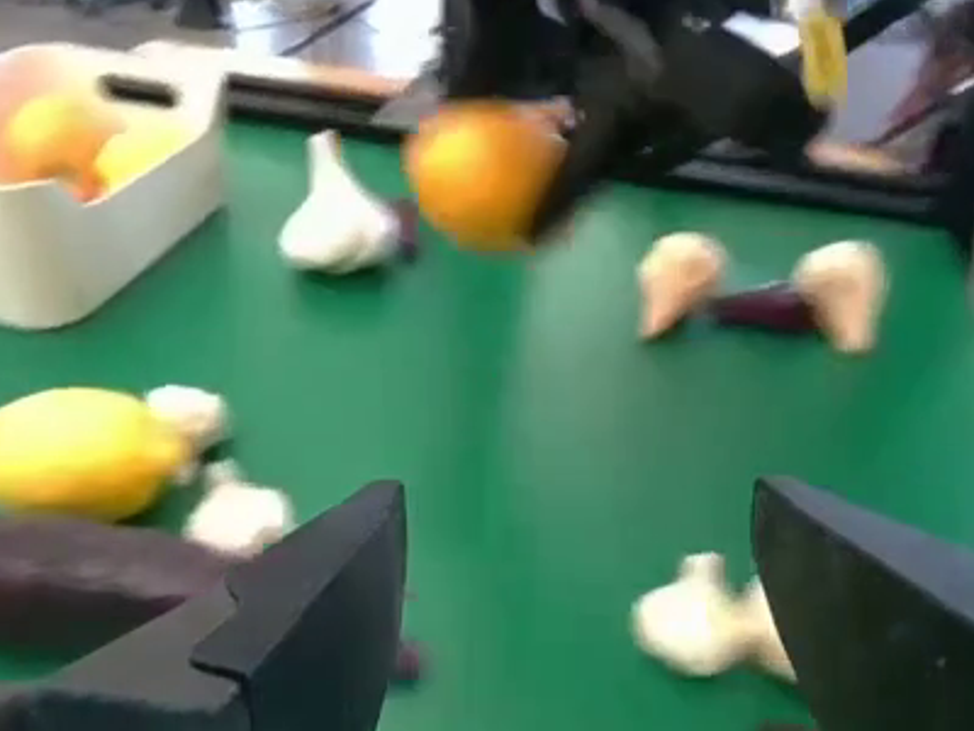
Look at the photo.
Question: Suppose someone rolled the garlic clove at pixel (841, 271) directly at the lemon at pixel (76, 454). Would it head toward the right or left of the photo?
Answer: Left

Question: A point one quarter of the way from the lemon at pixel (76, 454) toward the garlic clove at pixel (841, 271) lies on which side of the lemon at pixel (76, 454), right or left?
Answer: Right

